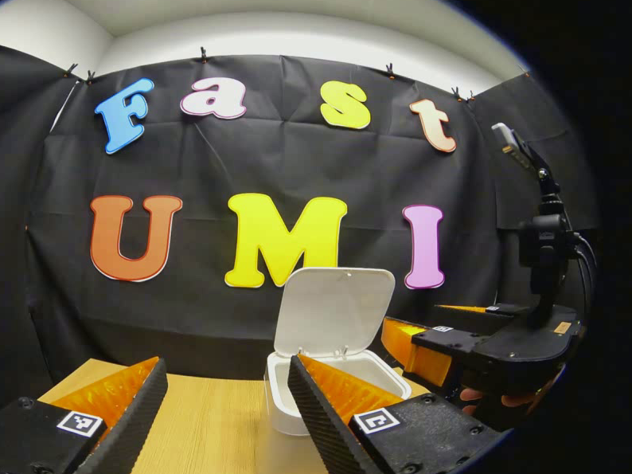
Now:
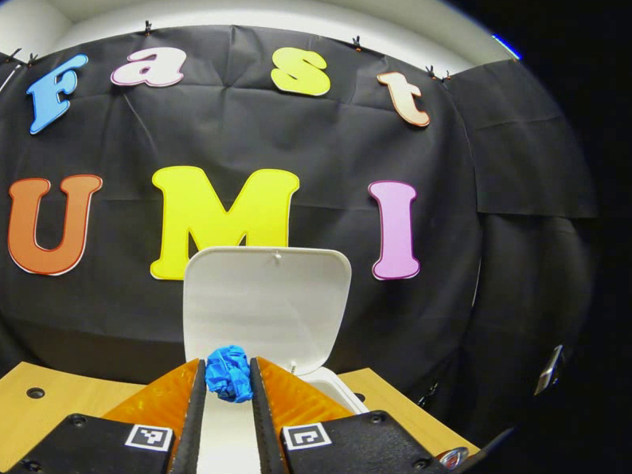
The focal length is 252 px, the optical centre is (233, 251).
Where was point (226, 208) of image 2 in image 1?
[289, 229]
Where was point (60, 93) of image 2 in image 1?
[132, 117]
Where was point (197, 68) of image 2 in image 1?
[257, 101]
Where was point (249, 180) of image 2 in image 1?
[307, 206]
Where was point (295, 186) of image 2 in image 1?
[344, 211]
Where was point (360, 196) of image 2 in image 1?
[396, 218]
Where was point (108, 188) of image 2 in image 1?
[187, 208]
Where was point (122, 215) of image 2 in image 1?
[200, 232]
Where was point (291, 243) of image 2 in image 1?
[341, 259]
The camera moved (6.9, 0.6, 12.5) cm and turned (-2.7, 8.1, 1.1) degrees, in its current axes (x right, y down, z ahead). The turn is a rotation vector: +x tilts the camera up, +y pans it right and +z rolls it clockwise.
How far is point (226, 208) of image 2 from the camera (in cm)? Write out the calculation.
Same point in image 1: (289, 229)
Lens distortion: too large to triangulate
Depth: about 54.4 cm
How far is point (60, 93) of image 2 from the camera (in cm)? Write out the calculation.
Same point in image 1: (132, 117)
Lens distortion: too large to triangulate
Depth: about 45.0 cm
